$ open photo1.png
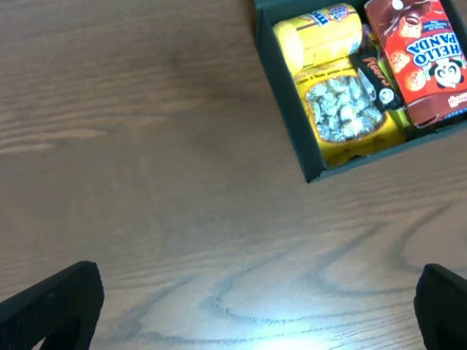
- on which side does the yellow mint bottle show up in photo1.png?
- right
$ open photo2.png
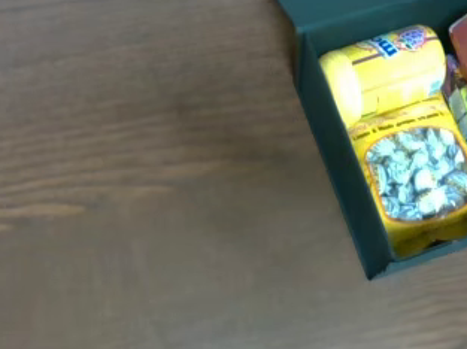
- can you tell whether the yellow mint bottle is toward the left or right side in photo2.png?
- right
